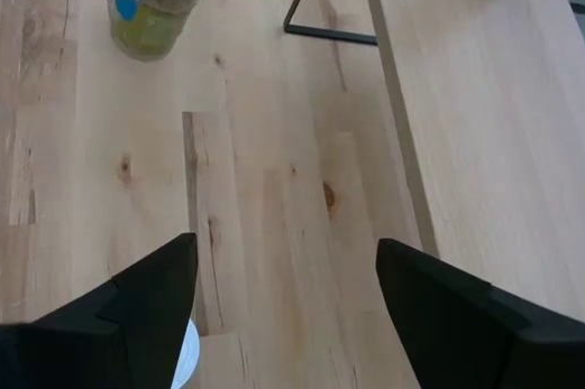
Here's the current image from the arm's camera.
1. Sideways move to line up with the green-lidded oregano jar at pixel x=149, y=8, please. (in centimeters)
9 left
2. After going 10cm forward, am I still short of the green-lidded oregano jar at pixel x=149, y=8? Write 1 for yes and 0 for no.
1
